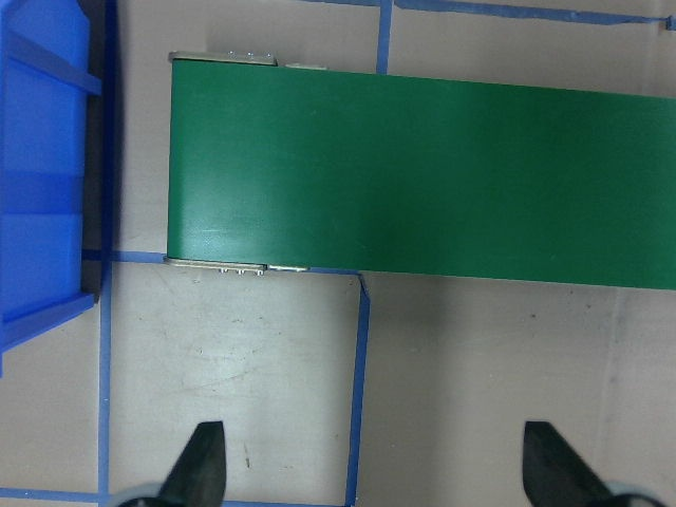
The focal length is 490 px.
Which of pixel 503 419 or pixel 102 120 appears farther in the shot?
pixel 503 419

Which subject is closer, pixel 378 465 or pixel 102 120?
pixel 102 120

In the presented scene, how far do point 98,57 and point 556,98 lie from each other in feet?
1.264

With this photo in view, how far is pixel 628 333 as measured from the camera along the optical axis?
1.536ft

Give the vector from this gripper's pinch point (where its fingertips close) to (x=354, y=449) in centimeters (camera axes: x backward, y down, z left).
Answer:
(-31.4, 13.3, 0.0)

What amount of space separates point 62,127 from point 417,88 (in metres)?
0.278

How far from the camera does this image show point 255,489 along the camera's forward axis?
47.7cm

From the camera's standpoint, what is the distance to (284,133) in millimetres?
372

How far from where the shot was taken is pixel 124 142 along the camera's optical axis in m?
0.438

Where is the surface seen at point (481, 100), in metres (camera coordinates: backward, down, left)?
(-0.371, -0.115, -0.105)

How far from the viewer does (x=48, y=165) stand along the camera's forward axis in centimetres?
36.9

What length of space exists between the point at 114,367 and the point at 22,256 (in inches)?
6.12

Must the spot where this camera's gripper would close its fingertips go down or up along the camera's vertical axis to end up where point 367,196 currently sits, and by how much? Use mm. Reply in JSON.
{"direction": "up", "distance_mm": 102}

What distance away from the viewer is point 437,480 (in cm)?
48.1

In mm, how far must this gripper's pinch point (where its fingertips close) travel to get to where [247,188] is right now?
256

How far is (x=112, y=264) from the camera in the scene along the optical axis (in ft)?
1.476

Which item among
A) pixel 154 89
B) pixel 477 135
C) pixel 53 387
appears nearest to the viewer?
pixel 477 135

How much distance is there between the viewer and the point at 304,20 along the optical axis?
429mm

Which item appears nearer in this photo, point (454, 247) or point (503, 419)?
point (454, 247)

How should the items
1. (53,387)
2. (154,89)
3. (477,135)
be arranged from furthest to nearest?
(53,387) → (154,89) → (477,135)

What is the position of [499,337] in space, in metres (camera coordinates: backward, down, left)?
(-0.466, 0.081, -0.149)

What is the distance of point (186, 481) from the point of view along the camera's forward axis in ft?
0.369

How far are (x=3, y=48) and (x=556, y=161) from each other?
38.4cm

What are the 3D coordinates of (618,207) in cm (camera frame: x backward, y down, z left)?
(-38.1, -3.5, -21.5)

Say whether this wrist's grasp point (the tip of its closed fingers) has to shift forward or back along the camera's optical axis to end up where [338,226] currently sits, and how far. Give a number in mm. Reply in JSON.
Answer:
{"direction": "forward", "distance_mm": 220}

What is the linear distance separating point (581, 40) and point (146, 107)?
39.3cm

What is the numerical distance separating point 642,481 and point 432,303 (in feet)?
0.927
